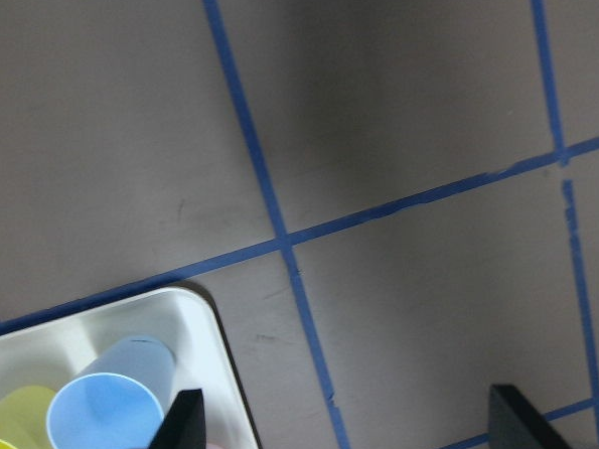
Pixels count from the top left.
Operator: What depth would a depth sensor at the camera report for the point at (339, 317)? Tell me briefly.
Robot: Approximately 0.418 m.
Operator: The point at (359, 306) is how far from the camera? Tell me briefly.
Robot: Roughly 0.417 m from the viewpoint.
Operator: Please verify whether the lens is less than 0.2 m from the point at (371, 378).
Robot: no
Operator: Can you tell how far the point at (63, 126) is from the camera? Tell me briefly.
Robot: Somewhere near 0.373 m.
Operator: How much distance separates the camera from the point at (515, 71)? Answer in a sentence.
Robot: The depth is 0.384 m.
Operator: I'd like the distance from the camera to the point at (510, 153). Tell me briefly.
Robot: Close to 0.397 m.
Operator: Please estimate how far the point at (359, 306) lies from the point at (371, 378). Answer in a sentence.
Robot: I get 0.072 m.
Operator: Find the distance between the point at (44, 395) and the camera. Answer in a sentence.
Robot: The camera is 0.404 m from the point at (44, 395).
